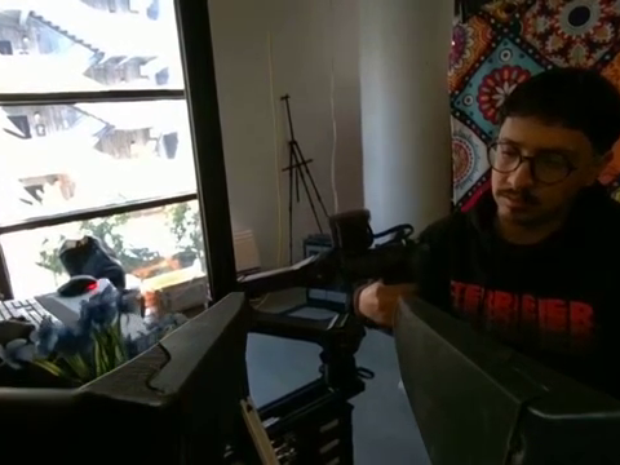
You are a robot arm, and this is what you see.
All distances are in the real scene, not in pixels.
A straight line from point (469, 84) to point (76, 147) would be 266 cm long.
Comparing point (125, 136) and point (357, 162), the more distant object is point (357, 162).
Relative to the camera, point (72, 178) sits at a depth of 298 cm.
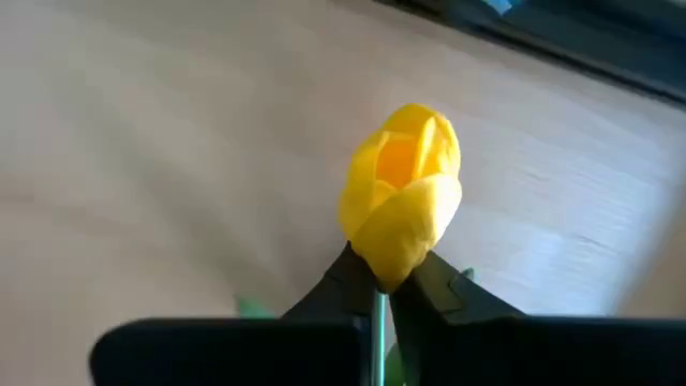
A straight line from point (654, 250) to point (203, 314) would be 18 cm long.
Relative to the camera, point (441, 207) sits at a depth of 9 cm.
